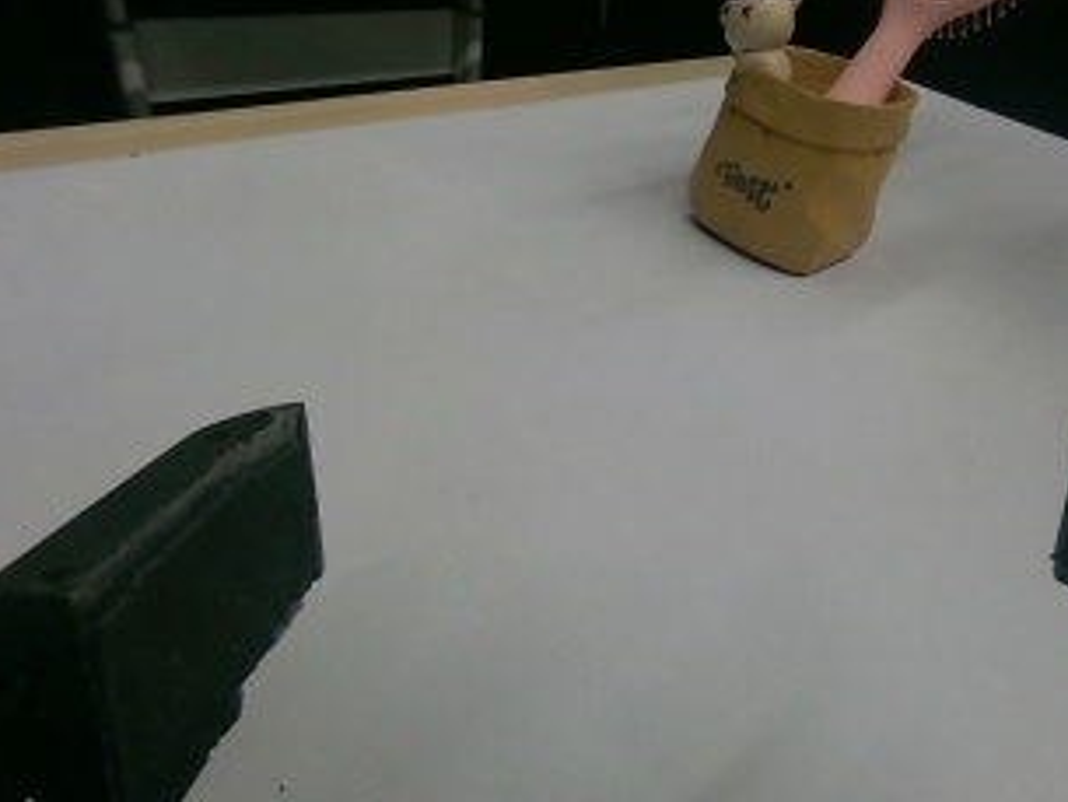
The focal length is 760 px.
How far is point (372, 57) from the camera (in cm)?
177.4
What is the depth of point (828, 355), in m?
0.29
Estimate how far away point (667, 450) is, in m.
0.23
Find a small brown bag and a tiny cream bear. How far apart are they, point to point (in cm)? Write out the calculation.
Small brown bag: at (803, 145), depth ≈ 30.3 cm
Tiny cream bear: at (758, 19), depth ≈ 30.1 cm
Difference in the image plane ≈ 5.3 cm
Depth difference = 30.3 − 30.1 = 0.2 cm
Total distance = √(difference in the image plane² + depth difference²) = √(5.3² + 0.2²) = 5.3 cm
